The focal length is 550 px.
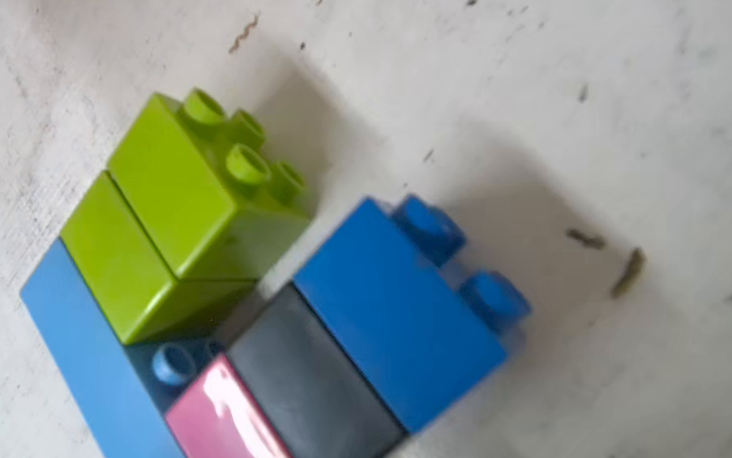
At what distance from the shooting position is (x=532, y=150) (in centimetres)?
11.2

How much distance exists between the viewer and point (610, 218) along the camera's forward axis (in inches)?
4.23

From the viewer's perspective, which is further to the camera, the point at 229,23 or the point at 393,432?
the point at 229,23

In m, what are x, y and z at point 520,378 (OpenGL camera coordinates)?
(0.027, -0.026, -0.109)

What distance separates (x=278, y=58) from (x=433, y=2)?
0.114 ft

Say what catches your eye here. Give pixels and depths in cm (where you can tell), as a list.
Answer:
- light blue crossbar [113, 391]: 10.4 cm
- dark blue brick [389, 314]: 8.9 cm
- black brick [316, 407]

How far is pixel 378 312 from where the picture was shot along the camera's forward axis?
89mm

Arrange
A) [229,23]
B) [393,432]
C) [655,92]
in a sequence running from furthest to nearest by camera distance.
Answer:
[229,23]
[655,92]
[393,432]

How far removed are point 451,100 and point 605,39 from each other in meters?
0.026

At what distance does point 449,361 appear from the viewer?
8.7 centimetres

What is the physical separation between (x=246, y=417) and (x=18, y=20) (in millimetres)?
145

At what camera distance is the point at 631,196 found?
0.107 metres

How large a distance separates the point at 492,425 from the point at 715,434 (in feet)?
0.108

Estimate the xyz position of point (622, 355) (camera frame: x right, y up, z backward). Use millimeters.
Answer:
(42, -21, -105)

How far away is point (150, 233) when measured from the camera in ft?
0.338

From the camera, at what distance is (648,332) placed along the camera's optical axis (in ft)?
0.343

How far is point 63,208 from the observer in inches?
5.83
